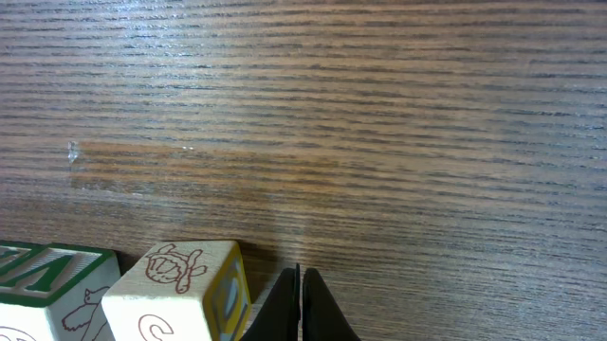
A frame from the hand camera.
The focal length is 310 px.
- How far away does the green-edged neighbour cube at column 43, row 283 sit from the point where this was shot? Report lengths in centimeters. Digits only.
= 9.5
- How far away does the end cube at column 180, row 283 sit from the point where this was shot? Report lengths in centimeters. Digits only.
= 8.5
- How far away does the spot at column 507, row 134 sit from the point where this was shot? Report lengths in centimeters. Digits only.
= 8.3
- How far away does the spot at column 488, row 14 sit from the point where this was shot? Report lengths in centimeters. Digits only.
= 7.5
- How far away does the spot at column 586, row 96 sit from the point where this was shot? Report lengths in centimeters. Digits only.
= 7.7
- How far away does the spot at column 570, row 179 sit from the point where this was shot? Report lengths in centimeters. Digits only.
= 8.4
